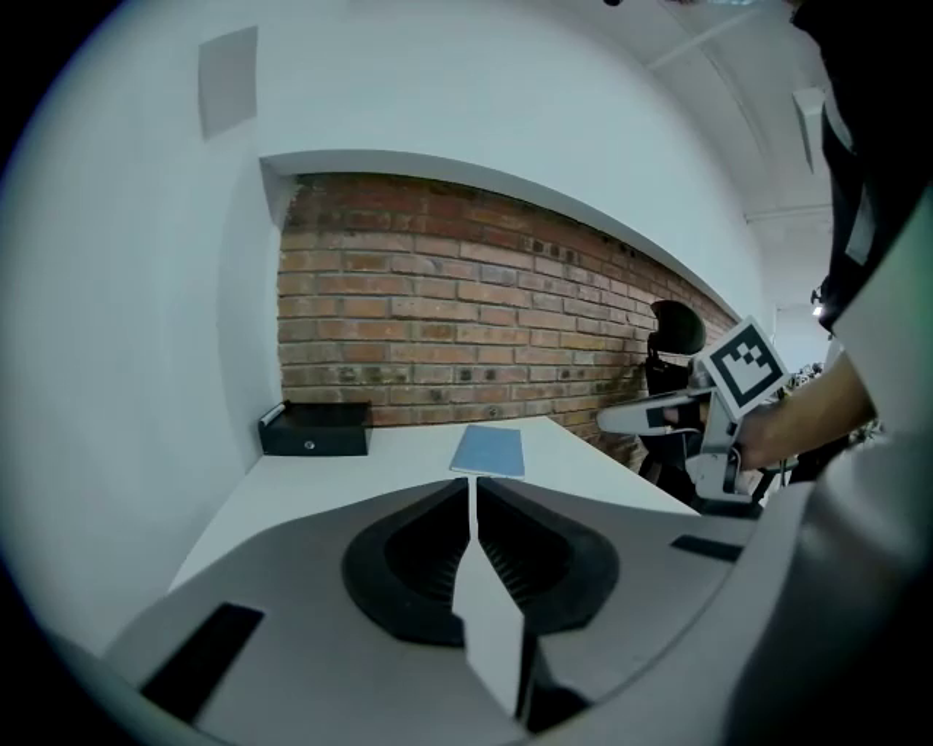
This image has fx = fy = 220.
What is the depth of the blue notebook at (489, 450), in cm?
52.6
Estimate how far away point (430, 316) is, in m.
0.575
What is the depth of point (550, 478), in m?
0.407
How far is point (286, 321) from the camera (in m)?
0.461
